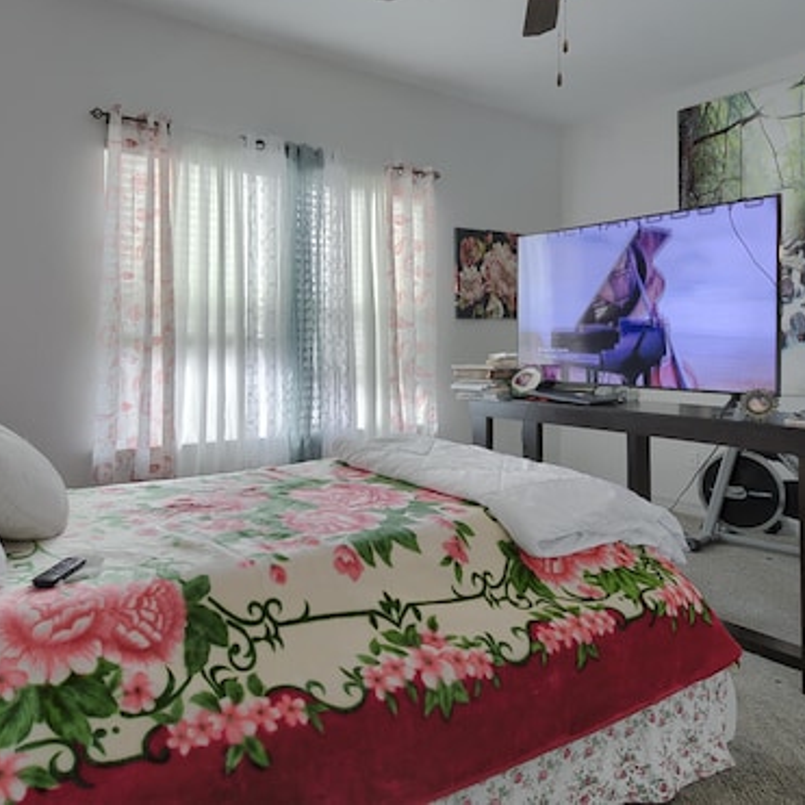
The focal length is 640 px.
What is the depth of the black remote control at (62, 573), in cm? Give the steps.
Edge pixels: (34, 588), (84, 557)
Physical size across the view ≈ 11.1 cm
Size in pixels = √((84 − 34)² + (588 − 557)²) = 59 px
Depth = focal length × physical size / size in pixels = 640 × 11.1 / 59 = 120.4 cm
